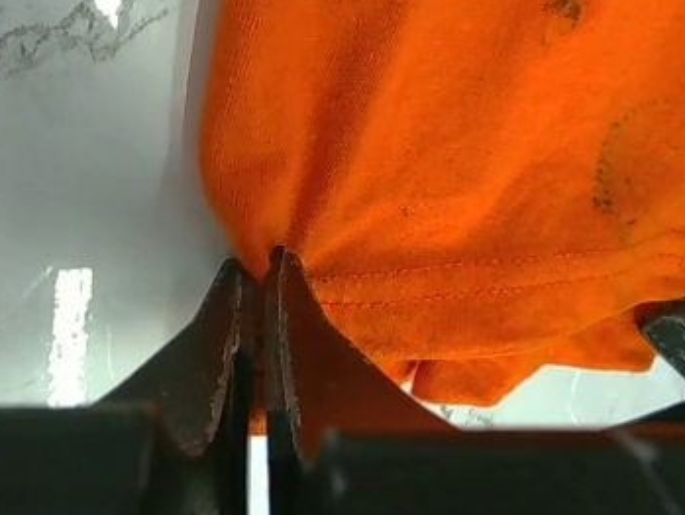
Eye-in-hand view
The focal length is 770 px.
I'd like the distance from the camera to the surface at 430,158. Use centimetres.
The surface at 430,158 sits 14.8 cm from the camera.

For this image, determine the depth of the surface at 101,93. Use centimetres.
The surface at 101,93 appears at a camera distance of 11.3 cm.

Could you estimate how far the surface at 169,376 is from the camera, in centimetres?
Seen from the camera, the surface at 169,376 lies at a depth of 8.8 cm.

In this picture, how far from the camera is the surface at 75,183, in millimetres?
From the viewpoint of this photo, the surface at 75,183 is 120 mm away.

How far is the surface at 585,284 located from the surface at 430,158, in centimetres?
distance from the surface at 585,284 to the surface at 430,158 is roughly 6.3 cm

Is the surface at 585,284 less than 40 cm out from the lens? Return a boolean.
True

